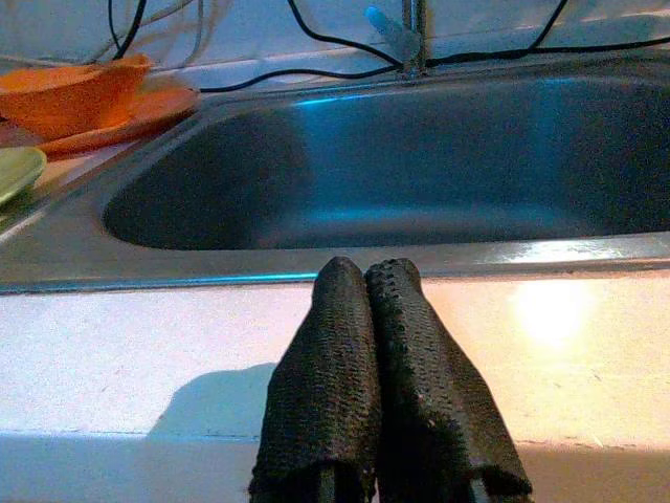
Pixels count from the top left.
Input: Depth estimate for pixel (x=370, y=49), please. Tell me briefly.
Output: 515mm.
Input: How far is pixel (x=599, y=247) to pixel (x=150, y=110)? Tell me briefly.
Output: About 451mm, straight-line.
Input: Compare pixel (x=150, y=110) with pixel (x=599, y=247): which one is closer to the camera? Answer in a sentence.
Output: Pixel (x=599, y=247) is nearer.
Input: How far would I have to move to get from pixel (x=370, y=49) to pixel (x=31, y=424) in a straight line? Tell me briefly.
Output: roughly 512mm
Input: how far is pixel (x=414, y=368) from pixel (x=118, y=220) in real life
Tell me briefly.
Output: roughly 264mm
Input: What distance separates pixel (x=118, y=220) from the camera? Tell me briefly.
Output: Somewhere near 274mm.
Input: camera distance: pixel (x=255, y=353) less than pixel (x=414, y=368)? Yes or no?
Output: no
Input: How far off is pixel (x=31, y=424) from whoever took this picture? Tell me briefly.
Output: Close to 112mm.
